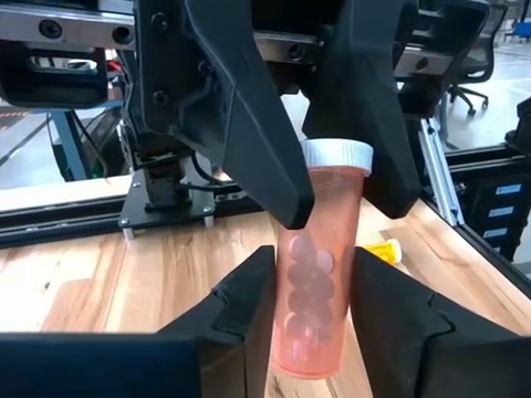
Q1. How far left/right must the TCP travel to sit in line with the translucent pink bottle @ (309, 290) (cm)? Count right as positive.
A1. -0.3

